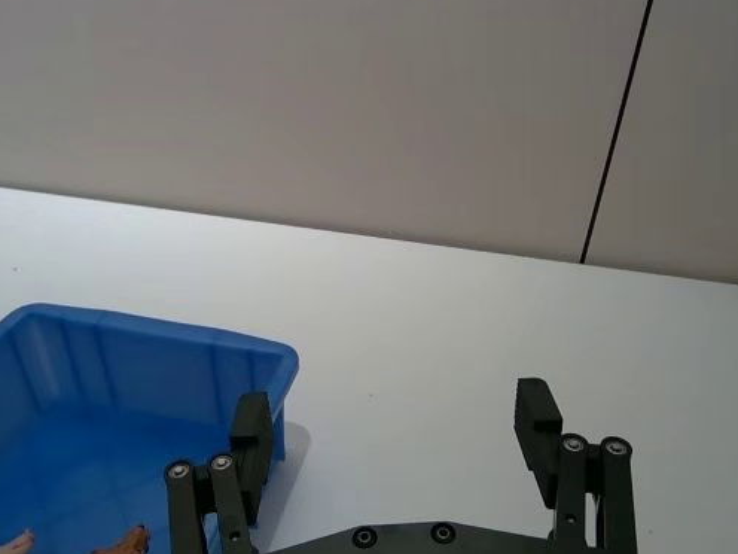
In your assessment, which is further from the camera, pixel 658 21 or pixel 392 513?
pixel 658 21

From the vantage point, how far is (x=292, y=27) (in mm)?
507

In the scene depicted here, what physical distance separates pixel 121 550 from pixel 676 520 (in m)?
0.297

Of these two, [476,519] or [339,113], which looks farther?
[339,113]

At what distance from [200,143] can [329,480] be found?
0.374 meters

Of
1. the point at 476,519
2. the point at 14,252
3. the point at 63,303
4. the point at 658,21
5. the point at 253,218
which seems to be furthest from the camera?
the point at 253,218

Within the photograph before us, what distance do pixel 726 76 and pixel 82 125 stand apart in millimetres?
603

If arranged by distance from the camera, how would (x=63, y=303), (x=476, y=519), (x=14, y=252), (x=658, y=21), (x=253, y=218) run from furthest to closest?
(x=253, y=218), (x=14, y=252), (x=63, y=303), (x=658, y=21), (x=476, y=519)

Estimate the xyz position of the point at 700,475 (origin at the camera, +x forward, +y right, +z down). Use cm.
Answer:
(36.8, 20.8, 12.5)

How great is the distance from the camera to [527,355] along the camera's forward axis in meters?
0.456

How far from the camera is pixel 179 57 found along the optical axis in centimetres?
54.1

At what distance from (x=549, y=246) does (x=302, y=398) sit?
0.300 metres

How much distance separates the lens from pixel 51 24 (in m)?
0.547

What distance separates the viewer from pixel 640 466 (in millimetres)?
371

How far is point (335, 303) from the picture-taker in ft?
1.641

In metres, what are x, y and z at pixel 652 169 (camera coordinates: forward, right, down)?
(0.513, 0.253, -0.096)

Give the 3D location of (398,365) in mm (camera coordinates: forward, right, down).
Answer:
(440, 22, 66)

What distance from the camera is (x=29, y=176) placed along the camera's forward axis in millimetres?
646

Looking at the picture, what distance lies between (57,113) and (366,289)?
1.230ft

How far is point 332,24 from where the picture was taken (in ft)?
1.637

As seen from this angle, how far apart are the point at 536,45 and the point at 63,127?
0.477m

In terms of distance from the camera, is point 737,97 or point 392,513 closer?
point 392,513

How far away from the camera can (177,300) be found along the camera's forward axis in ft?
1.622
